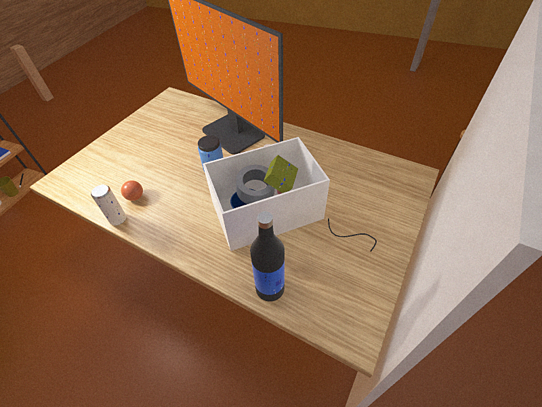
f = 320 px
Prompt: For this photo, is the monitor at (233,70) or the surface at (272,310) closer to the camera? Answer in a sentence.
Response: The surface at (272,310) is nearer.

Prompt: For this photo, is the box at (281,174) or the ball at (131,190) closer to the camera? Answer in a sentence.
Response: The box is nearer.

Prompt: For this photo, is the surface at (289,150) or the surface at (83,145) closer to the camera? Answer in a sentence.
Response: The surface at (289,150) is nearer.

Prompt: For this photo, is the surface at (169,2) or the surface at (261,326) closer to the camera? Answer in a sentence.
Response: The surface at (169,2) is nearer.

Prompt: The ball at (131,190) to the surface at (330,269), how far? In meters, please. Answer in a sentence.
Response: My estimate is 0.656 metres.

